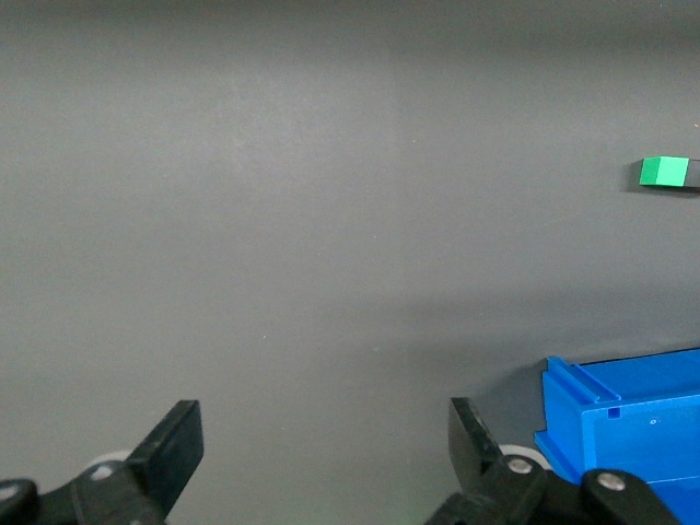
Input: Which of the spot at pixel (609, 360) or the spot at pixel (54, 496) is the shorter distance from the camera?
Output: spot at pixel (54, 496)
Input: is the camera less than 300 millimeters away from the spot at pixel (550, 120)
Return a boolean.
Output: False
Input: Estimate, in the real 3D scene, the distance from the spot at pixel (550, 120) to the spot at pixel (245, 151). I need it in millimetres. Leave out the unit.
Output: 403
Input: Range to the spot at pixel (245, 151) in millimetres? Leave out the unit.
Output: 562
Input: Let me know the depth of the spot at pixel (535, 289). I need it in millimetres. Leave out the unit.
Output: 590
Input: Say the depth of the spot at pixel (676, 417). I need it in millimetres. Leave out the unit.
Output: 607
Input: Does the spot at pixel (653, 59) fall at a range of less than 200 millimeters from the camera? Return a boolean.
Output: False
